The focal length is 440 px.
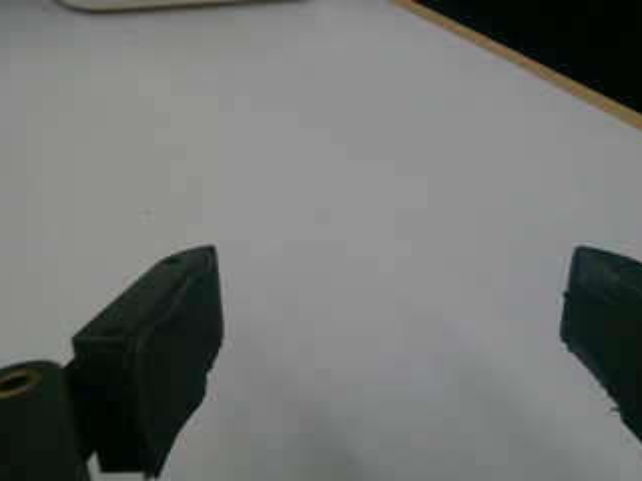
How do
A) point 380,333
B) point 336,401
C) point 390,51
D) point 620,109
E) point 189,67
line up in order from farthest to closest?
1. point 620,109
2. point 390,51
3. point 189,67
4. point 380,333
5. point 336,401

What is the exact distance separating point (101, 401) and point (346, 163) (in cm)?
20.1

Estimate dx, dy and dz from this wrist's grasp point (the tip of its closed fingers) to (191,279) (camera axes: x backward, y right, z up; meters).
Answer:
(0.028, -0.041, -0.001)

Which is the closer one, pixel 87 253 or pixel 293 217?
pixel 87 253

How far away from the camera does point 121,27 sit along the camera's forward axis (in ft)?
1.098

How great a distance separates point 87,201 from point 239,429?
0.415 ft

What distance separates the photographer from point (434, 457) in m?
0.139

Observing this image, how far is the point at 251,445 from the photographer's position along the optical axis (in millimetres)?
136

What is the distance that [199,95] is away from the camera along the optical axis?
0.281m

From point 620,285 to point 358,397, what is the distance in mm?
99

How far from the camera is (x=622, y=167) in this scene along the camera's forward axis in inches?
11.43

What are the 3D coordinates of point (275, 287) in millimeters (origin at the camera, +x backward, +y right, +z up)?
(-180, -18, -19)

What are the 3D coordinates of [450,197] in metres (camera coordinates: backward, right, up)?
(-0.239, 0.073, 0.024)

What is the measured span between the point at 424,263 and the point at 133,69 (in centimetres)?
22.8

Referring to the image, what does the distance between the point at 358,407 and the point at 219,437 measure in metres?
0.045

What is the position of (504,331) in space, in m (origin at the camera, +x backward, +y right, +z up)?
(-0.177, 0.077, -0.038)

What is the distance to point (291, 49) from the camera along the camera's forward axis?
0.351 m

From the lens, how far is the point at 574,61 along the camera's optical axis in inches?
55.29

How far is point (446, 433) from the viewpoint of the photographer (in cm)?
14.5

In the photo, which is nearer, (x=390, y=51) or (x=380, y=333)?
(x=380, y=333)

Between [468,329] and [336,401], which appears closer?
[336,401]

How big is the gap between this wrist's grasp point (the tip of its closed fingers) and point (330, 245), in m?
0.091

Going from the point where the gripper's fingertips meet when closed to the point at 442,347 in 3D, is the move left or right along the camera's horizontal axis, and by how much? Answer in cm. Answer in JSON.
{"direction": "right", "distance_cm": 3.0}

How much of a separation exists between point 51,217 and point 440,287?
0.557ft

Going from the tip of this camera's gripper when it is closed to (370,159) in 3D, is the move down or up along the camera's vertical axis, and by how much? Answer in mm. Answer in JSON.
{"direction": "up", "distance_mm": 54}

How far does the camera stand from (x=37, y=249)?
17.9cm

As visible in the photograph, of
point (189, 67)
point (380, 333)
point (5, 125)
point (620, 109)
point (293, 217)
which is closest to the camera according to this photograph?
point (380, 333)
